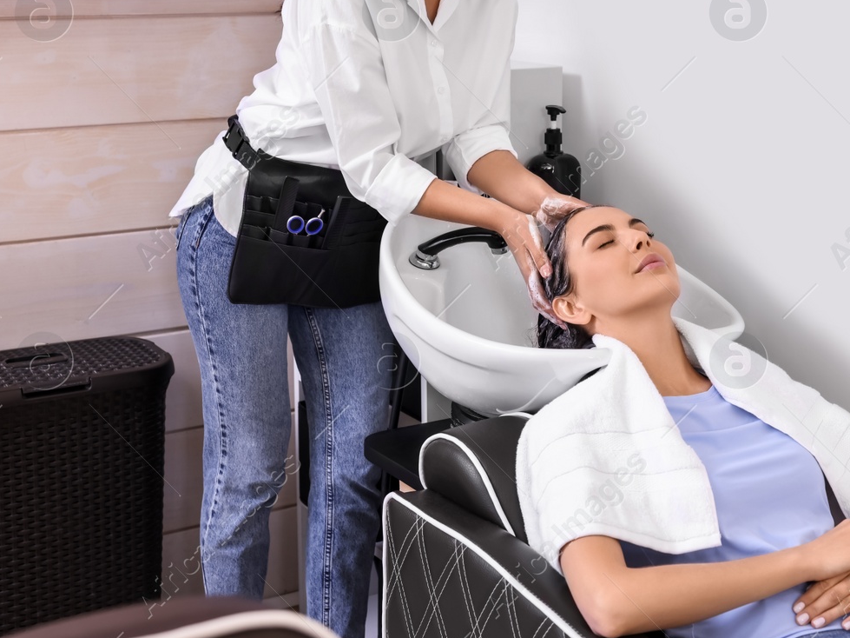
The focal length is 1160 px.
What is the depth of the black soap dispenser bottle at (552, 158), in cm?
224.4
